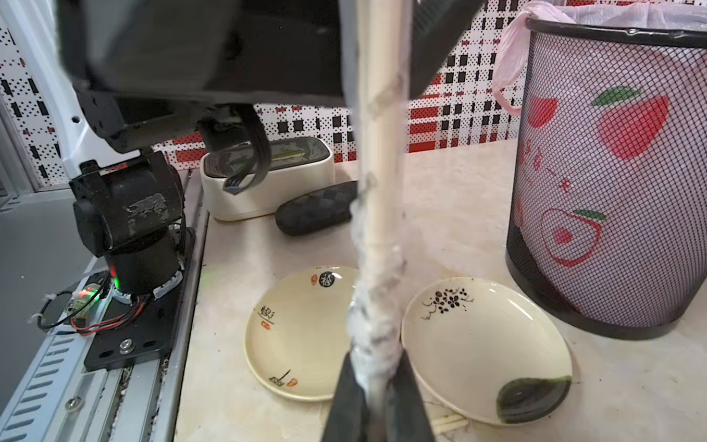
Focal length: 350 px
### How far into the scene is the surface at (422,388), counting from the camera, in inches?
Around 12.6 in.

### camera to the surface at (53,266) distance pls
Use inches.
Around 18.2 in.

### How far does the camera sit from the surface at (285,259), in inches?
Around 18.4 in.

### Estimate the distance from the camera to the surface at (596,359). Use inches.
Around 13.3 in.

### Range to the surface at (531,328), in inches?
Around 14.0 in.

### From the viewpoint of this shot, is the surface at (230,374) under 7 in away?
No.

